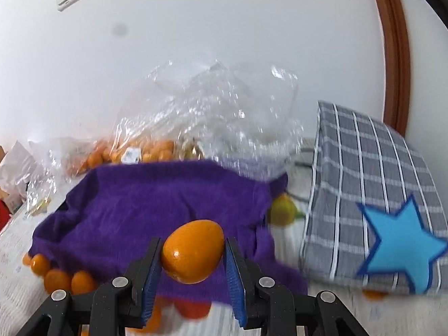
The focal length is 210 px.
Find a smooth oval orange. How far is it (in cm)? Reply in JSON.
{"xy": [192, 251], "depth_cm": 10.6}
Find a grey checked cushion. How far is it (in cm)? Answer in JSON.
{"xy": [362, 156], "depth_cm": 24.2}
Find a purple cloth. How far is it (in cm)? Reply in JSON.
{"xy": [107, 219], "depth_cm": 31.2}
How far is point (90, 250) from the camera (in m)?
0.263
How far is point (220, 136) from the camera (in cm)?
34.8
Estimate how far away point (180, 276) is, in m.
0.105
